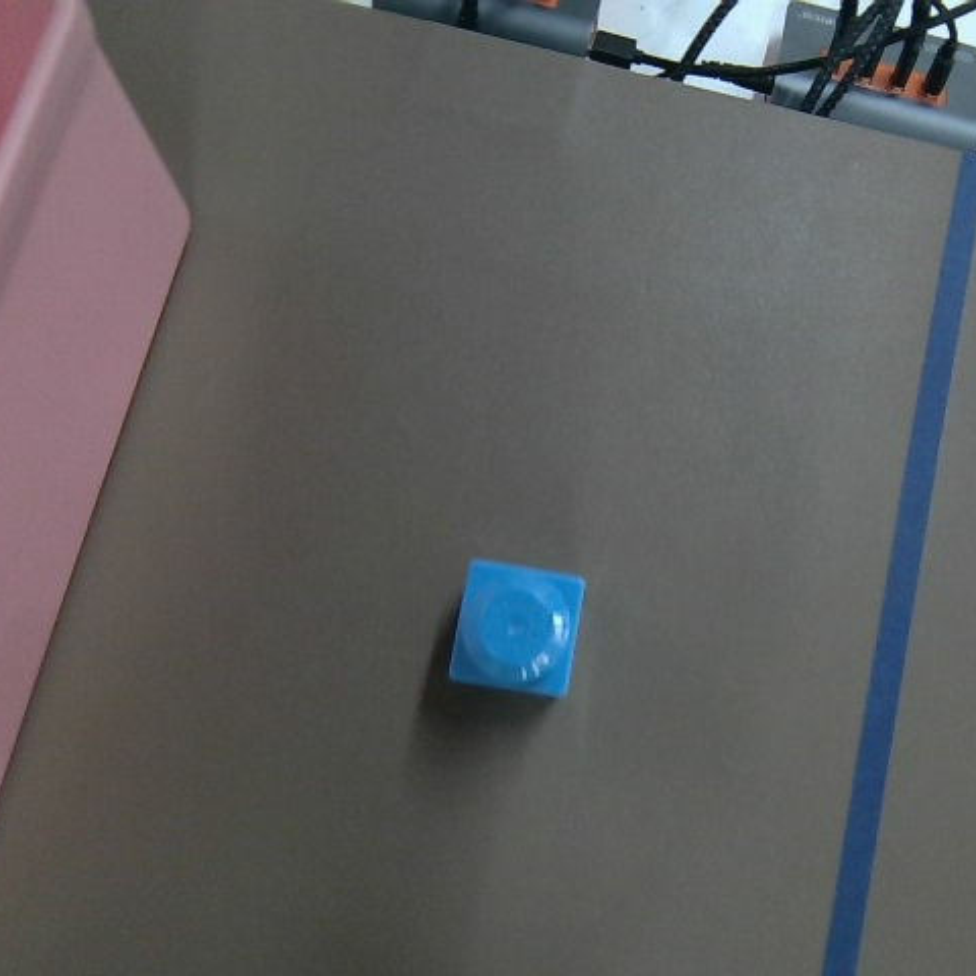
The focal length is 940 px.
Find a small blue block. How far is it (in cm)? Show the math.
Position in the image: (517, 621)
Edge pixels: (507, 690), (527, 567)
Apparent size = sqrt((527 - 507)^2 + (690 - 567)^2) = 125 px
Physical size: about 3.2 cm
Depth = focal length * physical size / apparent size = 940 * 3.2 / 125 = 24.1 cm
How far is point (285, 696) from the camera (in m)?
0.27
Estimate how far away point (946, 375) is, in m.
0.31
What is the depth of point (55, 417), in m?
0.24
